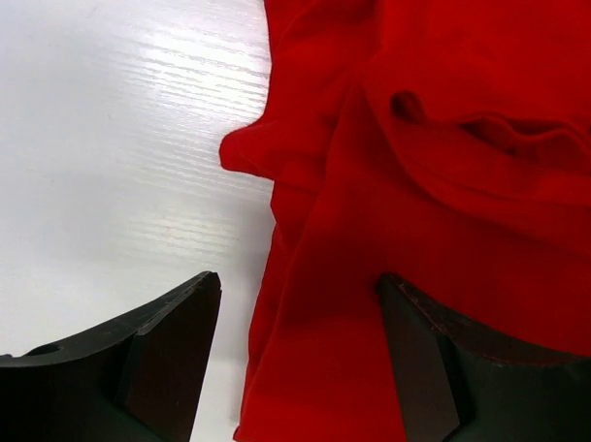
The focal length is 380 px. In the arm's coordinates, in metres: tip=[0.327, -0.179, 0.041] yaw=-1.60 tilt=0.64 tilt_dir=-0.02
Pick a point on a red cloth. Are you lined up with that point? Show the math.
Red cloth: pixel (437, 138)
Where the gripper would land if it went straight down: (298, 279)
Gap right in the image ~ 0.050 m
Gap up in the image ~ 0.054 m
Image right, in the arm's axes = (cos(yaw), sin(yaw)) = (cos(-1.60), sin(-1.60)) = (-0.029, -1.000)
Image up, in the arm's axes = (-sin(yaw), cos(yaw)) = (1.000, -0.029)
Move = gap right * image right + gap up * image up = 0.050 * (-0.029, -1.000) + 0.054 * (1.000, -0.029) = (0.053, -0.052) m
Target = tip + move = (0.327, -0.179) + (0.053, -0.052) = (0.380, -0.231) m
Length of the move = sqrt(0.053**2 + (-0.052)**2) = 0.074 m
Lined up (within 0.02 m)? 0.074 >= 0.02, so no
